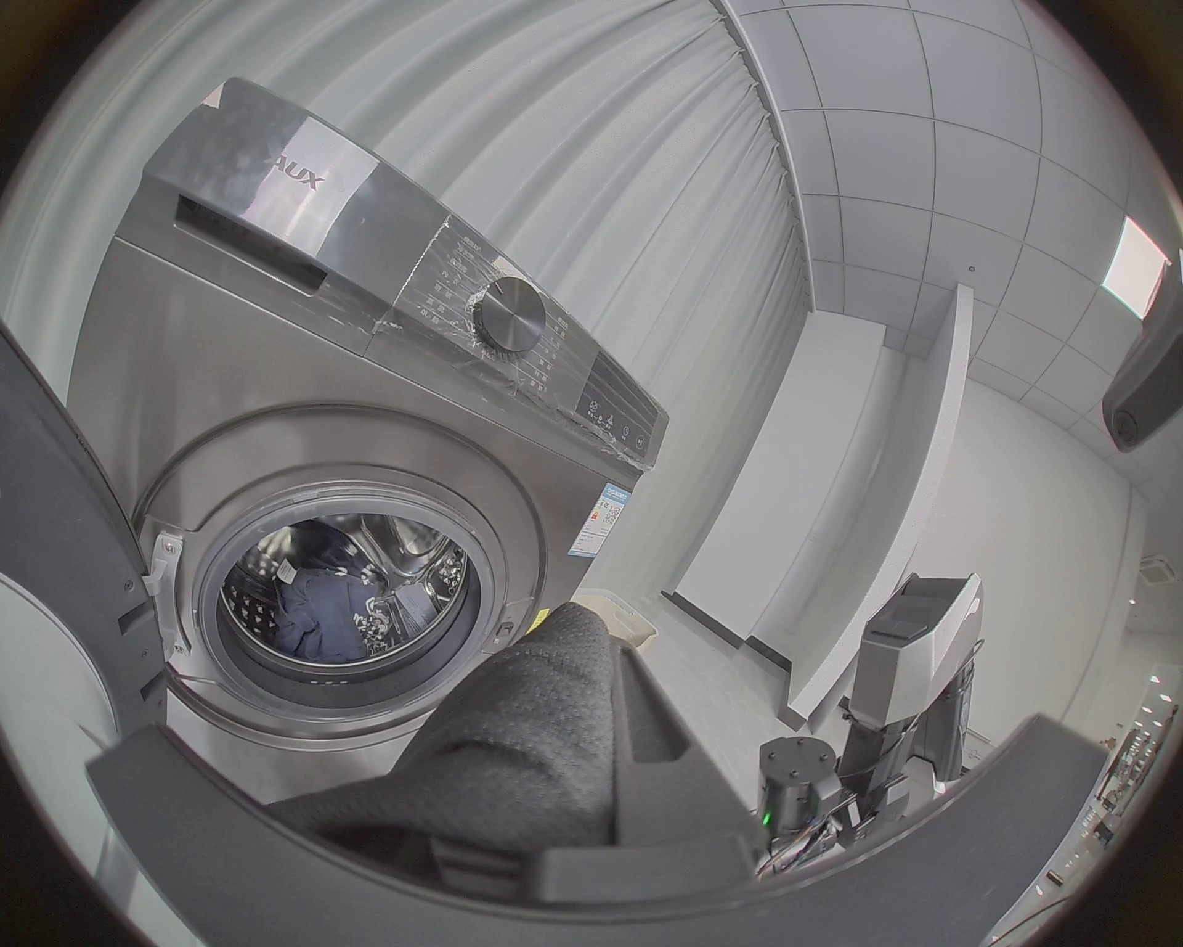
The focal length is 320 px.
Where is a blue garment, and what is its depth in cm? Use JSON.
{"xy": [322, 613], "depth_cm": 34.6}
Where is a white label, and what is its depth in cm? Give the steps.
Position in the image: (610, 504)
Endpoints: (581, 556), (619, 488)
Size in the image = sqrt((619 - 581)^2 + (556 - 488)^2) = 78 px
Actual size ≈ 11.0 cm
Depth = focal length * actual size / size in the image = 320 * 11.0 / 78 = 45.1 cm
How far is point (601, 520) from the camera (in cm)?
43.7
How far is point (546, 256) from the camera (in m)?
0.755
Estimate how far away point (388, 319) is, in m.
0.177
